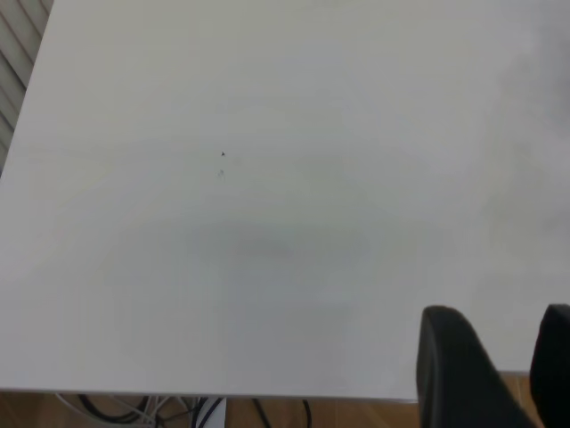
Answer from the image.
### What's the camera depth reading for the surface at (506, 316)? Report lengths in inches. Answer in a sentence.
The distance from the camera to the surface at (506, 316) is 18.8 inches.

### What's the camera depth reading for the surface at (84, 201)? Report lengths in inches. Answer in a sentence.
The distance from the camera to the surface at (84, 201) is 21.1 inches.

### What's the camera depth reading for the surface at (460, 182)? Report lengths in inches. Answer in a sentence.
The distance from the camera to the surface at (460, 182) is 21.1 inches.

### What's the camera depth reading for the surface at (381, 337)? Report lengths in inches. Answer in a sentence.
The distance from the camera to the surface at (381, 337) is 18.6 inches.

